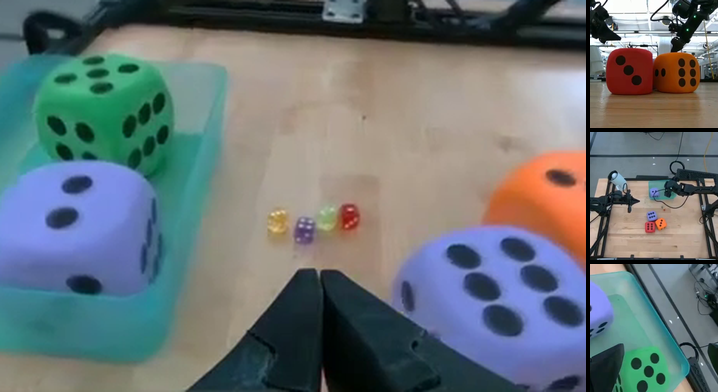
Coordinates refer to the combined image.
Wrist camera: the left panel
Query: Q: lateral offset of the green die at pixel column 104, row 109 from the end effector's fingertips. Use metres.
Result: Left 0.127 m.
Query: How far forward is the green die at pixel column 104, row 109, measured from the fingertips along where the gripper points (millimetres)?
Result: Approx. 250 mm.
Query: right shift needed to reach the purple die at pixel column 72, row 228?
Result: No.
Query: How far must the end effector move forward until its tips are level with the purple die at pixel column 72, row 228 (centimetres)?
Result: Approx. 13.5 cm.
